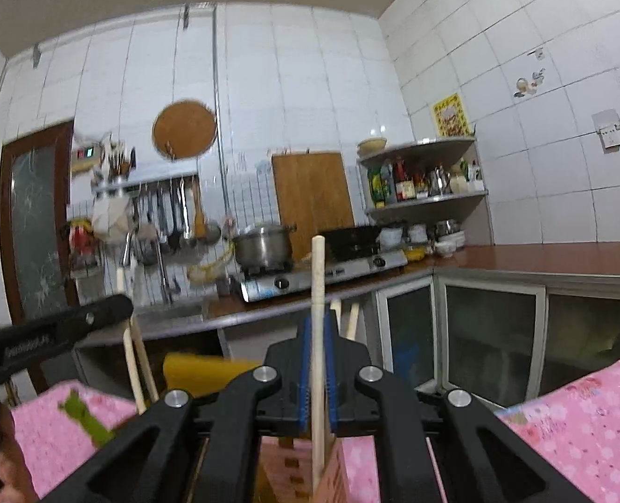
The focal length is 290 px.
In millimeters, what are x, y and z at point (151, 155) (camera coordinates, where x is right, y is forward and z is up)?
(-849, 1304, 504)

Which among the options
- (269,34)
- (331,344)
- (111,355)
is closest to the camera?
(331,344)

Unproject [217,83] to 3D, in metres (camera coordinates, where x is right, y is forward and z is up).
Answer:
(-0.545, 1.400, 0.970)

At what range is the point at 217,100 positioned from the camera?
4.602 feet

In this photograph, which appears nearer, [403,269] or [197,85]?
[403,269]

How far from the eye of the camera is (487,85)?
1176 mm

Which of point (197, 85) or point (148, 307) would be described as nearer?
point (148, 307)

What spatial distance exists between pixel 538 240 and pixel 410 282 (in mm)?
767

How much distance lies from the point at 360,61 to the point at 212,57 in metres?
1.048

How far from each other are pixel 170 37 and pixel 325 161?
1.334 meters

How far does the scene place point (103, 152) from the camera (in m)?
1.184

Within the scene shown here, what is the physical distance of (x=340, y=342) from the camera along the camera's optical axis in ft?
0.322

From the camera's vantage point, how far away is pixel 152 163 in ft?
4.293

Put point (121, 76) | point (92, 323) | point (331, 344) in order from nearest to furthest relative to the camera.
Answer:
point (331, 344)
point (92, 323)
point (121, 76)

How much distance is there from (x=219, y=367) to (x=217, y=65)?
1780 mm

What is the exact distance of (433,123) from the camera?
166.4 cm

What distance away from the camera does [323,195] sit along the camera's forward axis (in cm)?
160.2

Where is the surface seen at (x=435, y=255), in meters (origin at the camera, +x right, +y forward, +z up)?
(0.665, 1.426, -0.024)

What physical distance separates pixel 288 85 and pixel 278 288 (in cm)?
127.7

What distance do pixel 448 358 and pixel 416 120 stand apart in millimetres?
1571

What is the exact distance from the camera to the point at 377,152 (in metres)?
1.539

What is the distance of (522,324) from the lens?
76.7 centimetres

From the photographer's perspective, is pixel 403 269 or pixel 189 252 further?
pixel 189 252
